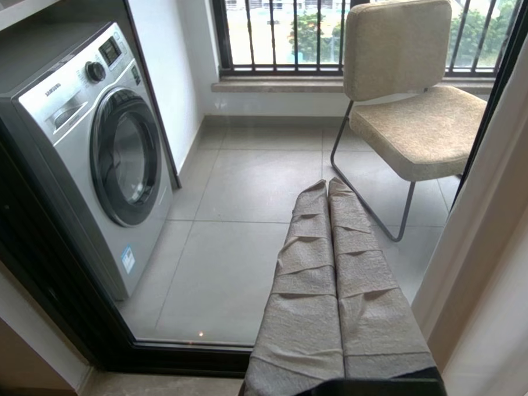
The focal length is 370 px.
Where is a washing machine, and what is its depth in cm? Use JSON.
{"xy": [57, 73], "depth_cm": 97.4}
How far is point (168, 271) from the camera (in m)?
1.494
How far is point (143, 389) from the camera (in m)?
1.155
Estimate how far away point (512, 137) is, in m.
0.366
